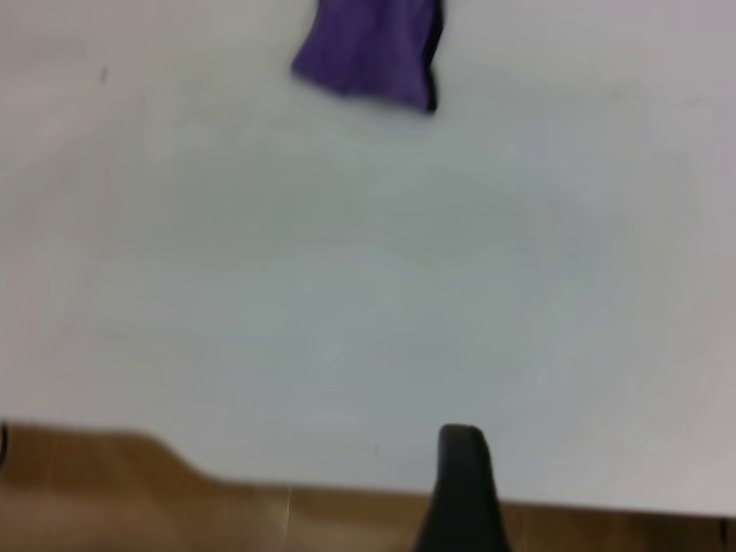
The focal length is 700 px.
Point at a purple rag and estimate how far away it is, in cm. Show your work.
Location: (366, 46)
Opposite edges: (303, 45), (432, 56)
Span in pixels = sqrt((432 - 303)^2 + (56 - 45)^2) = 129 px
Physical span ≈ 9.4 cm
Depth = focal length * physical span / span in pixels = 700 * 9.4 / 129 = 51.0 cm
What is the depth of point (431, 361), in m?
0.454
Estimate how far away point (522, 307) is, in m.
0.465
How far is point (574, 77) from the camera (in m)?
0.512
